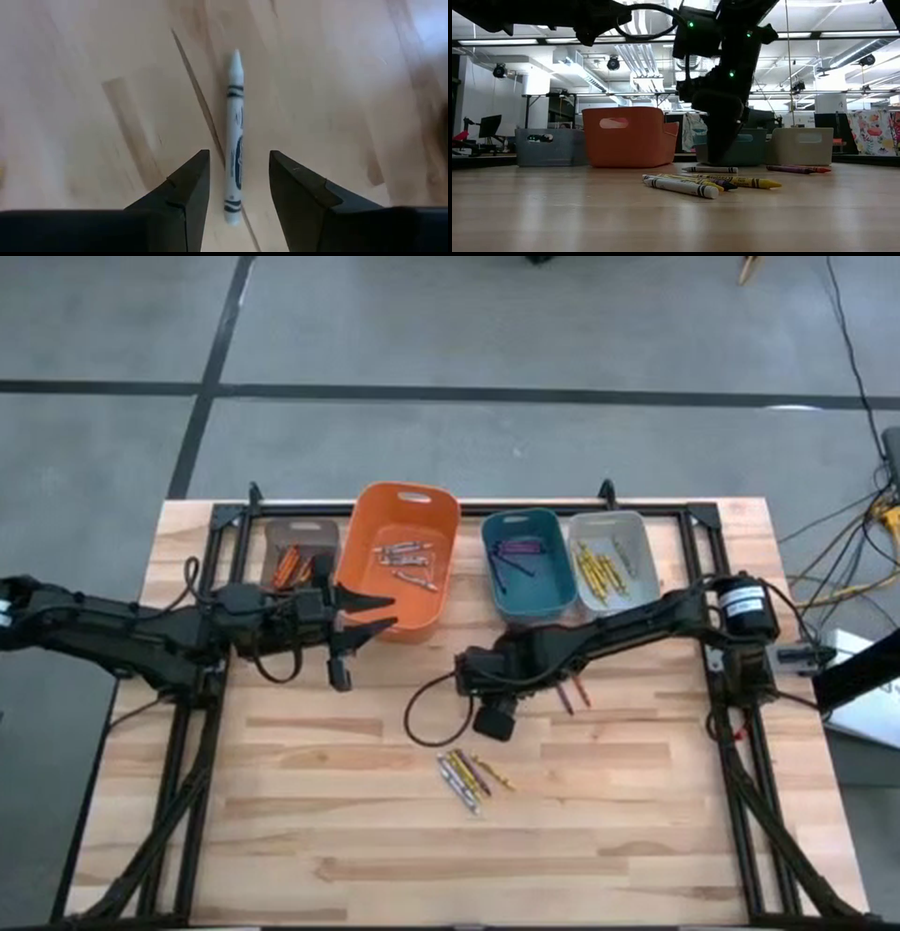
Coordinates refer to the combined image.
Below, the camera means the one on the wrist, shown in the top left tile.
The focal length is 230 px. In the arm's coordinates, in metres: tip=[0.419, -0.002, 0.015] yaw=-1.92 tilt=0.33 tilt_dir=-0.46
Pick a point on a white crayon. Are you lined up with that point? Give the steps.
White crayon: pixel (234, 140)
Going straight down, the gripper lands at: (242, 159)
Gap right in the picture ≈ -0.004 m
Gap up in the picture ≈ 0.010 m
Picture right, in the arm's axes = (cos(yaw), sin(yaw)) = (cos(-1.92), sin(-1.92)) = (-0.342, -0.940)
Picture up, in the arm's axes = (-sin(yaw), cos(yaw)) = (0.940, -0.342)
Move = gap right * picture right + gap up * picture up = -0.004 * (-0.342, -0.940) + 0.010 * (0.940, -0.342) = (0.011, 0.000) m
Target = tip + move = (0.419, -0.002) + (0.011, 0.000) = (0.430, -0.002) m
Distance to move = sqrt(0.011^2 + 0.000^2) = 0.011 m
Lined up (within 0.02 m)? 0.011 < 0.02, so yes
